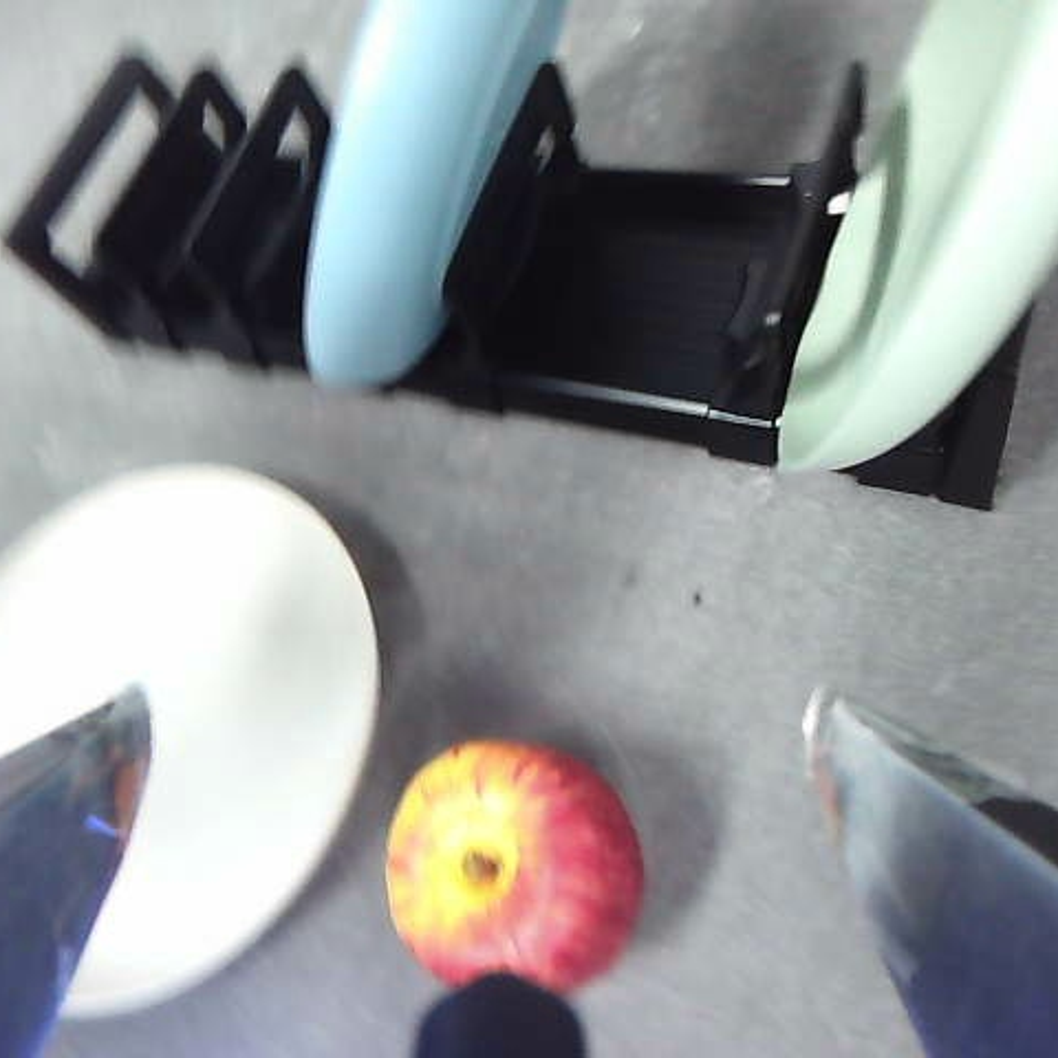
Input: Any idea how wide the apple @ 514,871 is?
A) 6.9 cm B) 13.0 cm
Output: A
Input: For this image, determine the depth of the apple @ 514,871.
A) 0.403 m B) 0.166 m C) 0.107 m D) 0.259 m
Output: D
